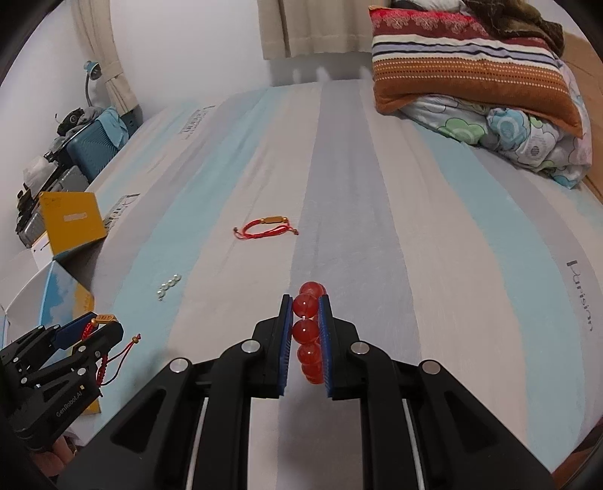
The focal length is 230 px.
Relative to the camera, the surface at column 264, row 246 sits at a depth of 12.7 inches.
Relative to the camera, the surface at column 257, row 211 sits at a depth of 15.0 inches.
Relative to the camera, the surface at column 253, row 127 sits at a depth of 25.2 inches.
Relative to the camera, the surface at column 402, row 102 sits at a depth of 21.7 inches.
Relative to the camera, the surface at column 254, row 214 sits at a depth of 14.7 inches.
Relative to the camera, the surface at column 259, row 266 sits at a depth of 11.8 inches.
